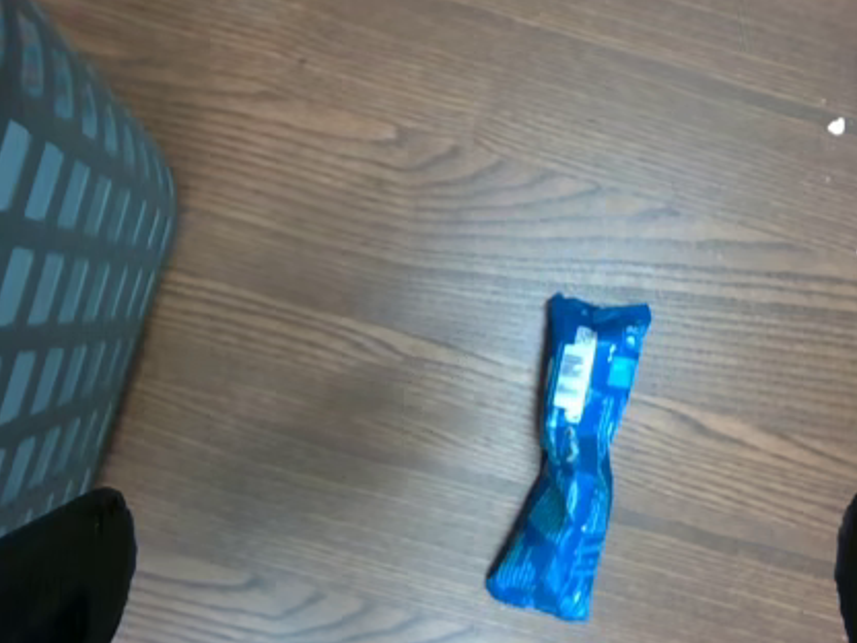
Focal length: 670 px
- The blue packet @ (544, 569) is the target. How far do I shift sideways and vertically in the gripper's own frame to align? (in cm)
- 4cm to the right; 24cm down
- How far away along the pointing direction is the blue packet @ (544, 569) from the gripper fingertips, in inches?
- 8in
